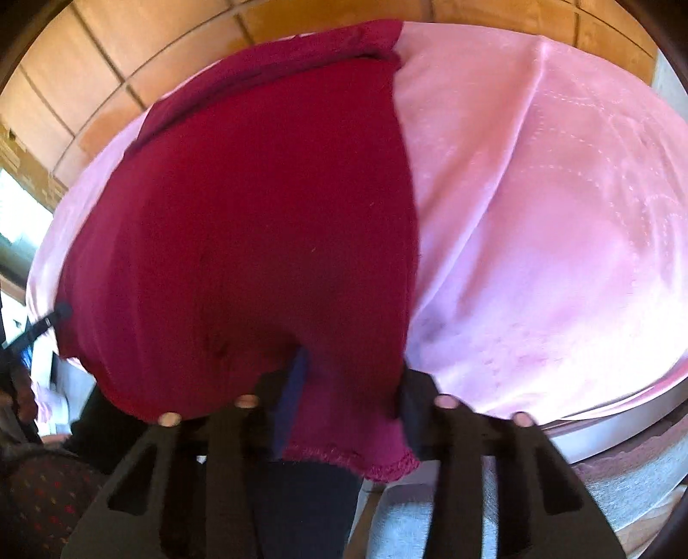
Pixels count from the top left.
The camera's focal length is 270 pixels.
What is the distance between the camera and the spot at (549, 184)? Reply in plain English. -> Approximately 10.5 centimeters.
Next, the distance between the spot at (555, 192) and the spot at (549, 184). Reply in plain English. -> Approximately 0.6 centimeters.
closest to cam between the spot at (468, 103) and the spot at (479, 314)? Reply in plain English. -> The spot at (479, 314) is nearer.
